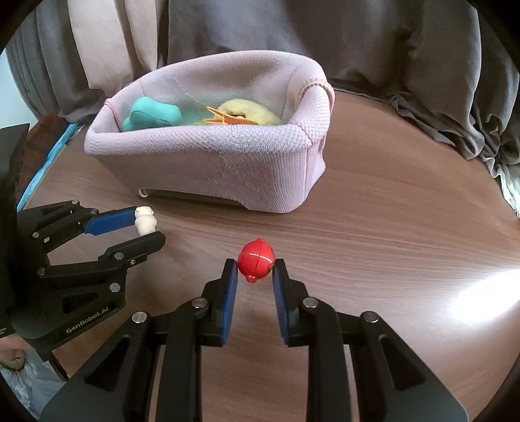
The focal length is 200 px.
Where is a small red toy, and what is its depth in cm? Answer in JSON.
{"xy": [255, 259], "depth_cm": 10.3}
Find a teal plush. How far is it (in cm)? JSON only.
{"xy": [152, 113], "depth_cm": 16.4}
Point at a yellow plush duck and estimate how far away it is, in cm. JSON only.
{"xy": [250, 112], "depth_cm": 14.3}
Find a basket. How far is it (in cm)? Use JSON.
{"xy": [211, 152], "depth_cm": 11.1}
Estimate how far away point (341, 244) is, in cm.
16.8
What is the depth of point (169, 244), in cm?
18.6
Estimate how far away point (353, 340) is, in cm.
6.0
